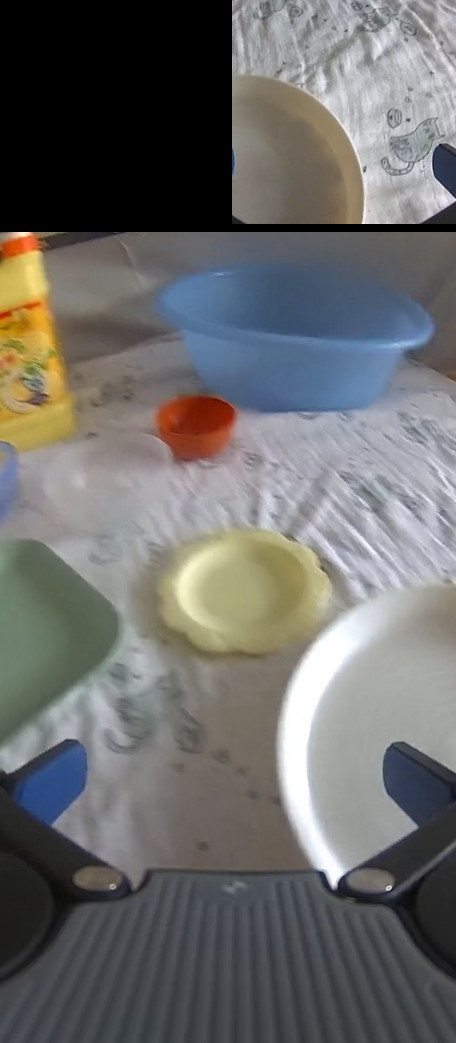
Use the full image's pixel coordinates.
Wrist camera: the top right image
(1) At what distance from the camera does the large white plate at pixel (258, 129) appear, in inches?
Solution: 8.5 inches.
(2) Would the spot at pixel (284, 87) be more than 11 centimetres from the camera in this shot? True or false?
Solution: True.
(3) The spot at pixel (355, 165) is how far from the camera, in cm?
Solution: 18.0 centimetres.
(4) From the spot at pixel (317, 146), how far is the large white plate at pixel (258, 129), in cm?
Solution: 4.8 centimetres.
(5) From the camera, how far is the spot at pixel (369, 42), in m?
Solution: 0.260 metres.
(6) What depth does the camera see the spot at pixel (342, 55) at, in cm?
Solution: 25.4 centimetres.
